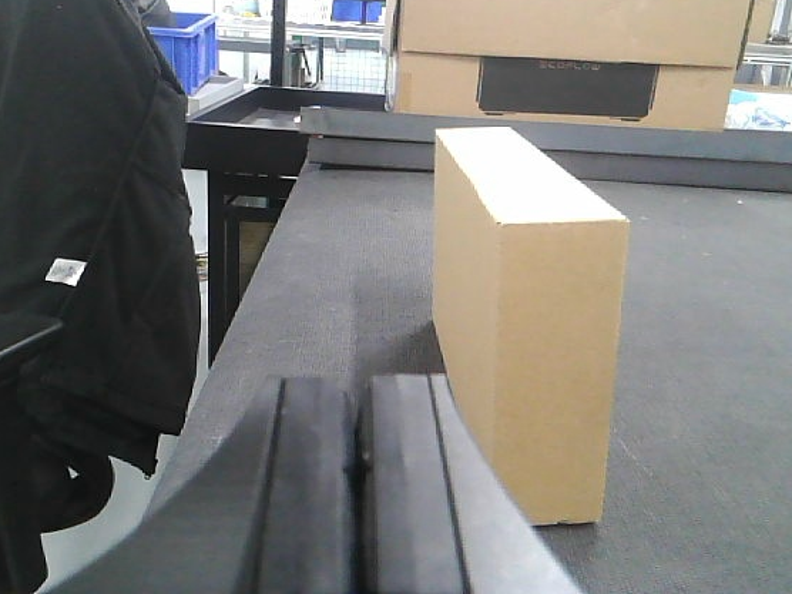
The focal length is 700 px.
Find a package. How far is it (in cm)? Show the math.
Position in the image: (550, 39)
Opposite edges: (386, 30), (742, 48)
Span in the image = √((742 - 386)² + (48 - 30)²) = 356 px
Real span ≈ 48.0 cm
Depth = focal length · real span / span in the image = 700 · 48.0 / 356 = 94.4 cm
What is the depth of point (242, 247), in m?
1.631
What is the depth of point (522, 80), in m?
0.978
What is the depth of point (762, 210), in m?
0.886
